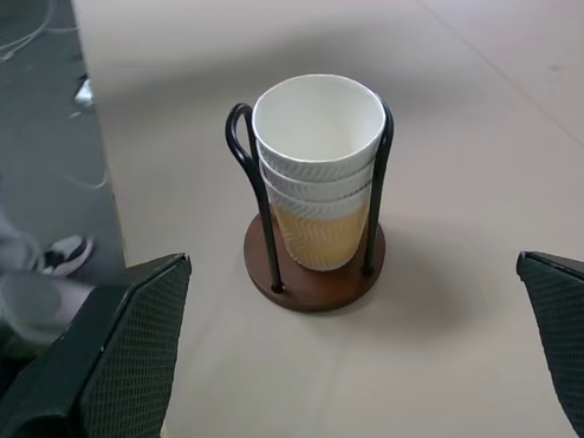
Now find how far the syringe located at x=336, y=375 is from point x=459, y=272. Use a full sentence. I can't find the syringe in this picture.
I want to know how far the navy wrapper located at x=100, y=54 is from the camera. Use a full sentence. This image doesn't seem to have a navy wrapper in it.
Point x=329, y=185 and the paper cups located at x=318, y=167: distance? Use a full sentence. From point x=329, y=185 to the paper cups located at x=318, y=167 it is 0.016 m.
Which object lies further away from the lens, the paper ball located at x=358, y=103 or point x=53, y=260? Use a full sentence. I don't see a paper ball.
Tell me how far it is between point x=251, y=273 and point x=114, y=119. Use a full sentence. The estimated distance from point x=114, y=119 to point x=251, y=273 is 0.228 m.
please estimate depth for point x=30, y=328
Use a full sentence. The distance between the lens and point x=30, y=328 is 0.441 m.
